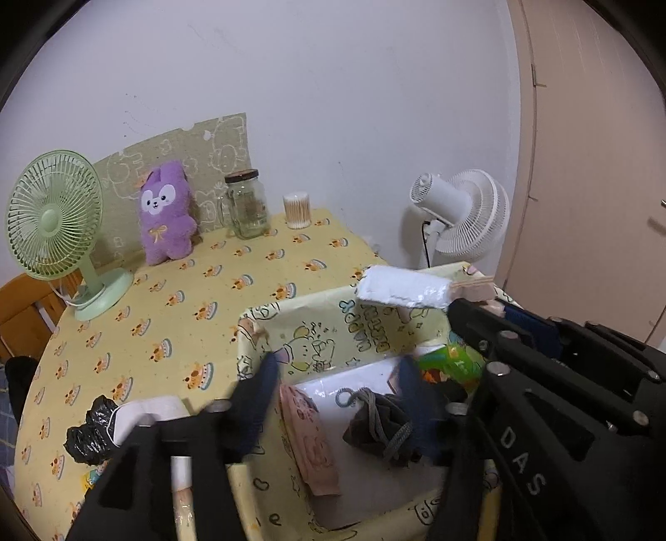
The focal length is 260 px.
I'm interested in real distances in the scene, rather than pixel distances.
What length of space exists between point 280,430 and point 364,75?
29.18 inches

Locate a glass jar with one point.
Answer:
(246,204)

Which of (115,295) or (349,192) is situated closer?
(115,295)

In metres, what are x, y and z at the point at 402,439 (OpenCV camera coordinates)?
(0.043, 0.095, 0.141)

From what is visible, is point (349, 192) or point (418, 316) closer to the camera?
point (418, 316)

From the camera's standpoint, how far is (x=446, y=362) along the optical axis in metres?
0.198

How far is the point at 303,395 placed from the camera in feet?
0.626

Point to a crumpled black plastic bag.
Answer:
(90, 433)

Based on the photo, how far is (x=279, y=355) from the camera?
0.621 ft

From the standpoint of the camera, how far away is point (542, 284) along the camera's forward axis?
844 millimetres

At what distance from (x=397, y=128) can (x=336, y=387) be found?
69.2cm

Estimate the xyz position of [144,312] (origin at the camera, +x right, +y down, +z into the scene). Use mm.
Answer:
(-310, 35, 330)

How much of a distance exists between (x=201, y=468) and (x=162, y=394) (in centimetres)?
23.5

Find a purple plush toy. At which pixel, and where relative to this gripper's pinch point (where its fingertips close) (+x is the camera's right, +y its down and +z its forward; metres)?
(165, 212), offset (-0.349, -0.195, 0.292)

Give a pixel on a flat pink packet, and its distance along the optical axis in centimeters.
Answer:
[310,437], 15.2 centimeters

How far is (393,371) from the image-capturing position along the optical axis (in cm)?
21.9

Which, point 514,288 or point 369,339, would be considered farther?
point 514,288

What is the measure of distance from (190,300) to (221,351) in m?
0.135

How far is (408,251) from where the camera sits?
2.851ft

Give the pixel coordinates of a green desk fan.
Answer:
(54, 221)

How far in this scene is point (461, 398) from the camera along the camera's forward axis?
0.169 metres

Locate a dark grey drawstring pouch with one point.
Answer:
(377,425)

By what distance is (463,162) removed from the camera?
2.416 ft
